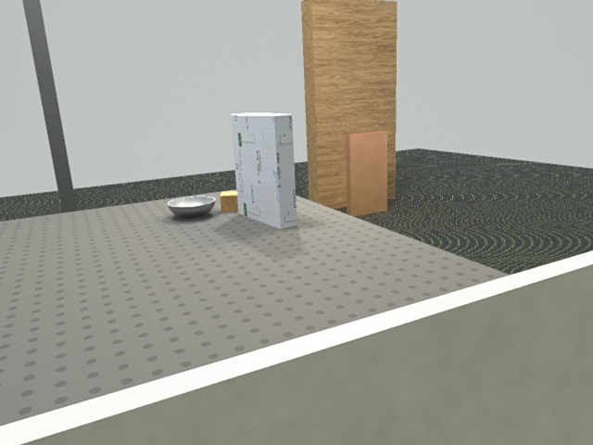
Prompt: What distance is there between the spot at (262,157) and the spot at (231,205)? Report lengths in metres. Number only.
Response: 0.203

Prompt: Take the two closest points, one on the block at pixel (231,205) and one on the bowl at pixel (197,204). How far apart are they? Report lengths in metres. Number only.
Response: 0.012

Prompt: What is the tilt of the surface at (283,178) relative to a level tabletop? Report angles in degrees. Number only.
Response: 90

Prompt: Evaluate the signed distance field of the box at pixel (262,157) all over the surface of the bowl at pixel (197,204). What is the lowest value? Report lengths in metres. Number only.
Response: 0.052

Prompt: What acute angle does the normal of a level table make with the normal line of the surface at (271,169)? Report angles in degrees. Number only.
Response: 90

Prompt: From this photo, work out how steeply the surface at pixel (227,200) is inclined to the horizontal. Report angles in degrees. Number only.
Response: 89

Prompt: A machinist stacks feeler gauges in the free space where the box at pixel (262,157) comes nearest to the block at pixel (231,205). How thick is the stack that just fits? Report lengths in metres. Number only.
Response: 0.019

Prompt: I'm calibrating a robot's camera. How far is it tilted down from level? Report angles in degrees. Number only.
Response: 15

